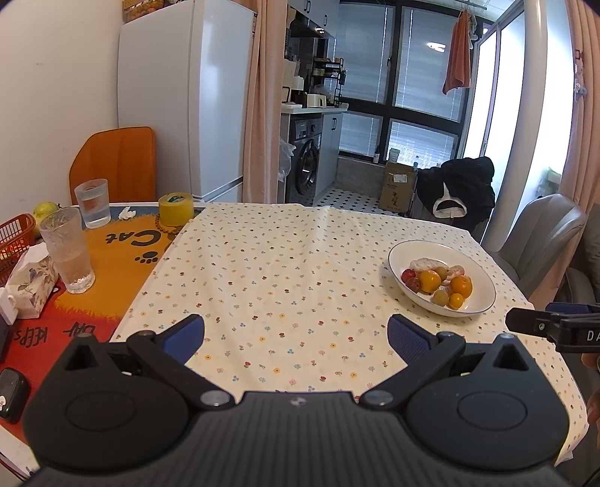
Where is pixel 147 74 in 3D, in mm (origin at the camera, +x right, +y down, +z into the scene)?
(-630, -738, 870)

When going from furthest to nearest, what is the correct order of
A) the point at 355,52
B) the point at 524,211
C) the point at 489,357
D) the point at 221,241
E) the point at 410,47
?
the point at 355,52 > the point at 410,47 > the point at 524,211 > the point at 221,241 > the point at 489,357

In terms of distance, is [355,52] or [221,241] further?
[355,52]

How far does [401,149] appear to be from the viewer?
268.5cm

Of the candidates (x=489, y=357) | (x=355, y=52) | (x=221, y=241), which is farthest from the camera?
(x=355, y=52)

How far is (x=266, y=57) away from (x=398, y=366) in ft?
4.417

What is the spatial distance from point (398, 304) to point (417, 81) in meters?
2.776

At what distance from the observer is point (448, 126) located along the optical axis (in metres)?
2.314

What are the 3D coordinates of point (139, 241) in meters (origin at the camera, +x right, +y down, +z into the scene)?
(-0.322, -0.020, 0.502)

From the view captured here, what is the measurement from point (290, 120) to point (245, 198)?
24.62 inches

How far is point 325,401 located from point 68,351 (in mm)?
84

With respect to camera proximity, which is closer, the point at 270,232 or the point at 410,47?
the point at 270,232

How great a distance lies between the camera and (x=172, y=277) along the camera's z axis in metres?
0.409

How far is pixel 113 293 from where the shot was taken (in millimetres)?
368

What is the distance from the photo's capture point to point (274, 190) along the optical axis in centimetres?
151.9

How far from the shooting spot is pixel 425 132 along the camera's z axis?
249.9 cm

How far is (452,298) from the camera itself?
0.395 meters

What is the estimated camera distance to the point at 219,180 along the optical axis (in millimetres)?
1164

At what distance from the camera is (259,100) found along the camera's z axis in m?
1.184

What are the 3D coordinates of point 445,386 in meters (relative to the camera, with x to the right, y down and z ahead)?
(0.037, 0.034, 0.057)

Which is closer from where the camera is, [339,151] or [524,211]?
[524,211]

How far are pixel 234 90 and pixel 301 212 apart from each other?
2.534ft

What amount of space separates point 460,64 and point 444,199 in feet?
4.239
